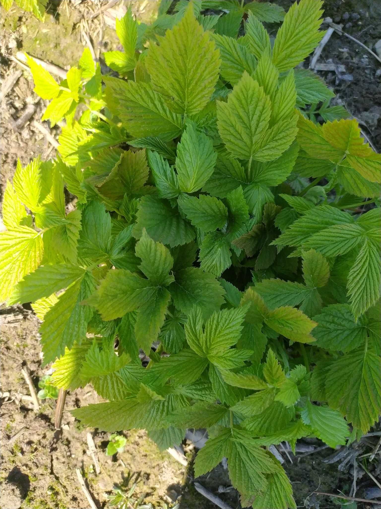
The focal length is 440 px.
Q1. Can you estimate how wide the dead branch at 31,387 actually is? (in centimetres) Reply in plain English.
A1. The width across the dead branch at 31,387 works out to 0.6 cm.

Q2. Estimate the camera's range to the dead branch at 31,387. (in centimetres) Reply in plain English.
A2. The range from the camera to the dead branch at 31,387 is 46.6 cm.

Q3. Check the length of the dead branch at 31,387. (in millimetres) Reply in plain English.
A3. Tip to tip, the dead branch at 31,387 measures about 51 mm.

